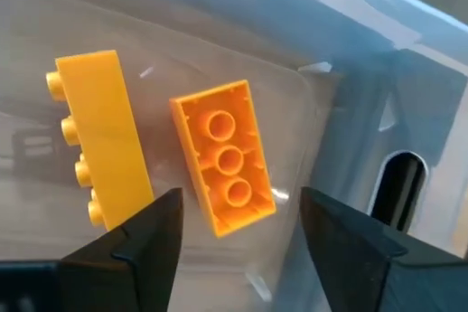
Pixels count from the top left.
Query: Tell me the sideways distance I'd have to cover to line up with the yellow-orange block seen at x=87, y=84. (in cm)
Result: I'd say 5.4 centimetres left.
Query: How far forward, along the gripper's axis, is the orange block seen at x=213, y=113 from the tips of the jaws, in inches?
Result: About 0.9 inches.
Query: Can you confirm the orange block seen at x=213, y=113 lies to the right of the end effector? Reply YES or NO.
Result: NO
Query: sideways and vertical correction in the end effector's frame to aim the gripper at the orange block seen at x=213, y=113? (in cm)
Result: It's 1.2 centimetres left and 2.8 centimetres up in the gripper's frame.
